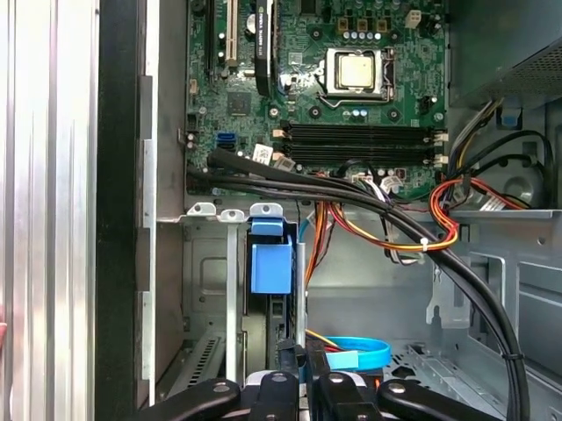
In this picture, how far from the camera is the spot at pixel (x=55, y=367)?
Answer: Approx. 33.6 cm
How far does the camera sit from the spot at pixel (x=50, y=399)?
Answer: Approx. 33.6 cm
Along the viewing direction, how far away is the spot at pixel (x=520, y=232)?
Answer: Approx. 22.9 cm
